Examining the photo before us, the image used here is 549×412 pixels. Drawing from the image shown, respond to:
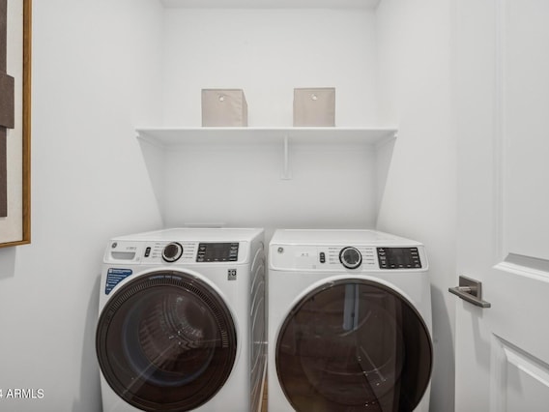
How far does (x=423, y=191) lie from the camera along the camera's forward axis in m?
1.31

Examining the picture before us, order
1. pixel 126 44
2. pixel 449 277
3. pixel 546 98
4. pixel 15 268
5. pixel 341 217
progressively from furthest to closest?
pixel 341 217 > pixel 126 44 > pixel 449 277 > pixel 15 268 > pixel 546 98

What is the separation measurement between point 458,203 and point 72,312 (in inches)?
62.3

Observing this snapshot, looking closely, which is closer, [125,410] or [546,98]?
[546,98]

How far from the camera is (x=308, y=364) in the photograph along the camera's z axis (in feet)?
3.68

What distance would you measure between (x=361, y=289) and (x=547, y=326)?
1.86 ft

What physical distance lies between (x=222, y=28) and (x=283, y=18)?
448mm

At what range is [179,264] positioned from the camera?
118 centimetres

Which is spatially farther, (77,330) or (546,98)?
(77,330)

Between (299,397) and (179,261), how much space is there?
753mm

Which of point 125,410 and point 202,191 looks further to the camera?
point 202,191

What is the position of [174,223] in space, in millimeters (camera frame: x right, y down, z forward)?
(-721, 130, 2001)

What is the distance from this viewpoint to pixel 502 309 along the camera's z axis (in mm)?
736

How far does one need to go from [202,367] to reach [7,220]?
2.90 feet

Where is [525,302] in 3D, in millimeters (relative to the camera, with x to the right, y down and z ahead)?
(643, 246, 669)

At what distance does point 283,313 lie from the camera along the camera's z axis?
1134mm

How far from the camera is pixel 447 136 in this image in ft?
3.68

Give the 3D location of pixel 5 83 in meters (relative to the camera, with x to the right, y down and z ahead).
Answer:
(-0.82, -0.37, 0.87)

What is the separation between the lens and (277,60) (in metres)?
1.98

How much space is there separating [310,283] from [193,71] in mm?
1740

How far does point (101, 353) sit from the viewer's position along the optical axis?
3.80 ft

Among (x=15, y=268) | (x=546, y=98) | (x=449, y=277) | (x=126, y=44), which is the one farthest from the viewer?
(x=126, y=44)

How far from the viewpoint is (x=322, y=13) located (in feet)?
6.44
